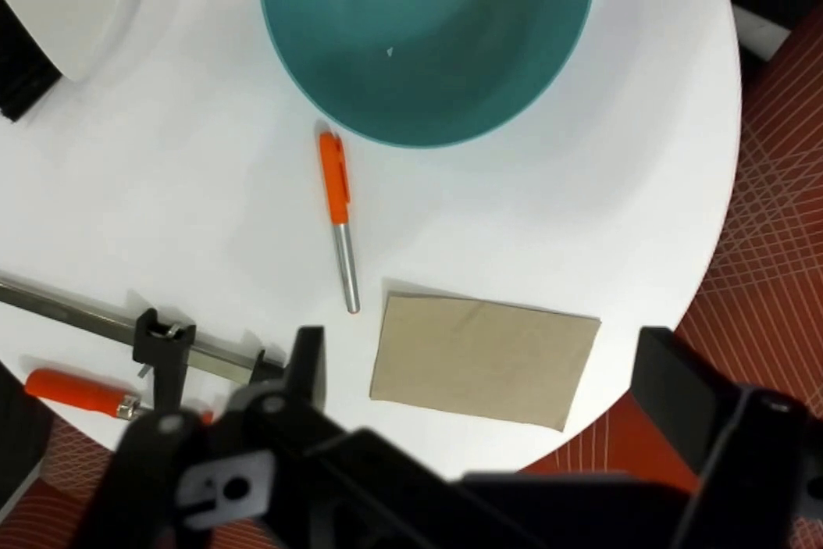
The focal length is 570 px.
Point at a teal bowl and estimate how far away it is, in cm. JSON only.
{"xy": [418, 69], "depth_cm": 37.1}
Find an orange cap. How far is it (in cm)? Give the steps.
Position in the image: (332, 151)
Edge pixels: (328, 133), (342, 223)
Size in the image = sqrt((342 - 328)**2 + (223 - 133)**2) = 91 px
Actual size ~ 6.4 cm
Depth = focal length * actual size / size in the image = 570 * 6.4 / 91 = 40.1 cm
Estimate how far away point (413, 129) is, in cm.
33.5
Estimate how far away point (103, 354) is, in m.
0.486
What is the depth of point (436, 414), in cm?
49.7
